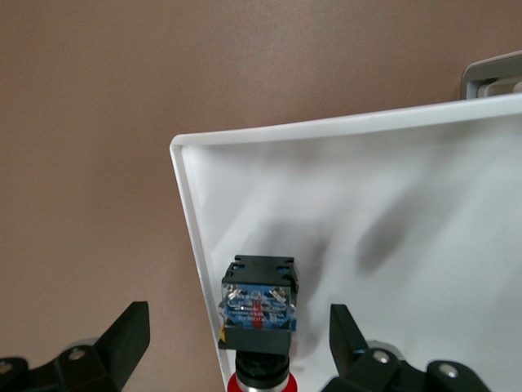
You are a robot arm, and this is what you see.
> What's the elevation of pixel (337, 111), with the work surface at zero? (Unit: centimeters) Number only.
0.0
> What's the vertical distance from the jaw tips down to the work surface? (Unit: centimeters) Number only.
16.1
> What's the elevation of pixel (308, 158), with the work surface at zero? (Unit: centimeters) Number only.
11.2
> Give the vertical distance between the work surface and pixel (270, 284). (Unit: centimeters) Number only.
16.9
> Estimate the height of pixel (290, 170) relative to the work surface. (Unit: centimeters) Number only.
11.0
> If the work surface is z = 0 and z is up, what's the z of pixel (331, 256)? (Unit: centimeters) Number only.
10.9
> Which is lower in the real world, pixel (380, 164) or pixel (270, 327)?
pixel (380, 164)
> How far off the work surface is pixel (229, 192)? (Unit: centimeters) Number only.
10.5
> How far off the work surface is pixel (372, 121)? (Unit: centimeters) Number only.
15.0
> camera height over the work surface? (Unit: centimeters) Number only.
29.5
